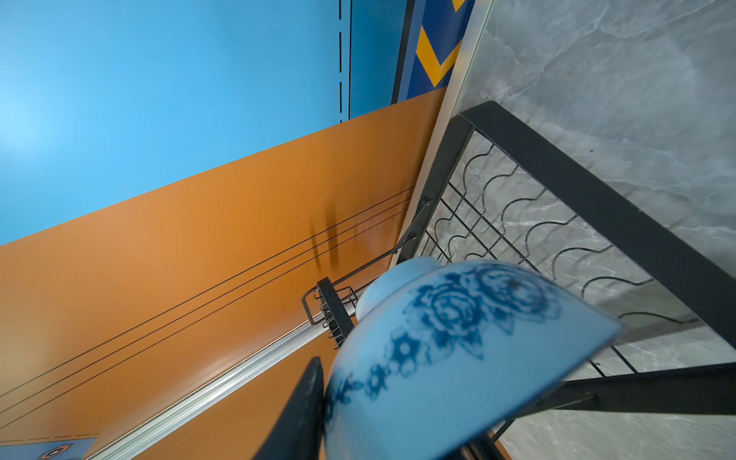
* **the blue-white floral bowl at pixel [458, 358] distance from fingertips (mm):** 46
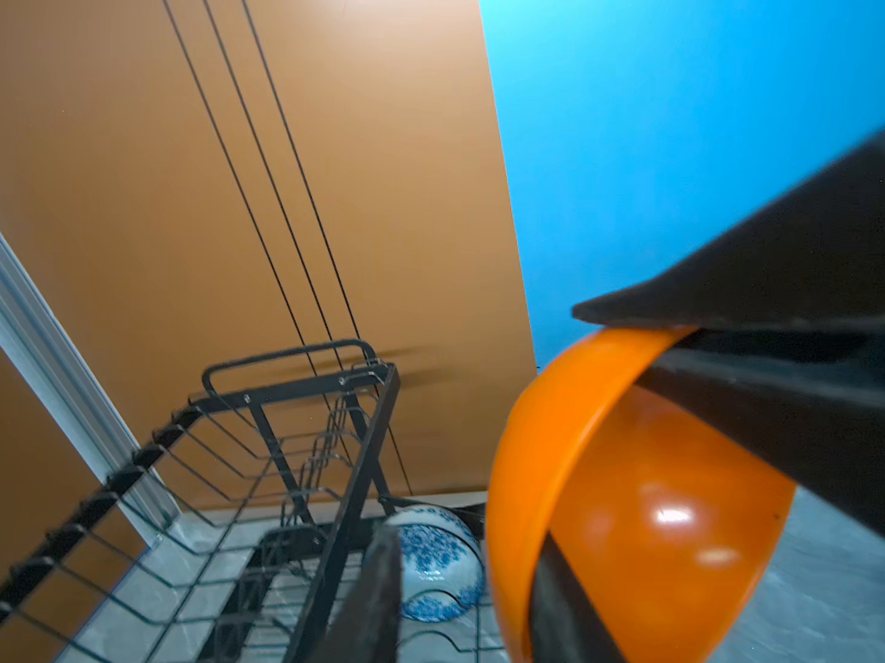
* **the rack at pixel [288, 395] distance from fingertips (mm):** 326
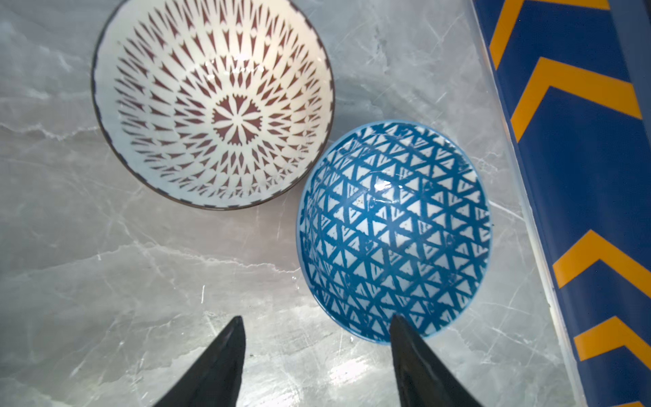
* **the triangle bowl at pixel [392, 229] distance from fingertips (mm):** 104
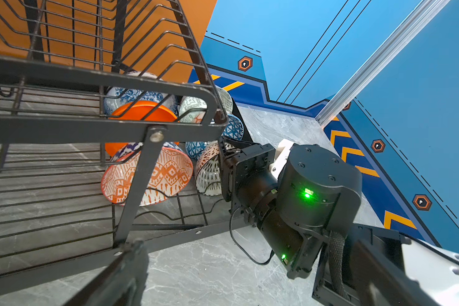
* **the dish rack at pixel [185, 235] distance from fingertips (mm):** 220
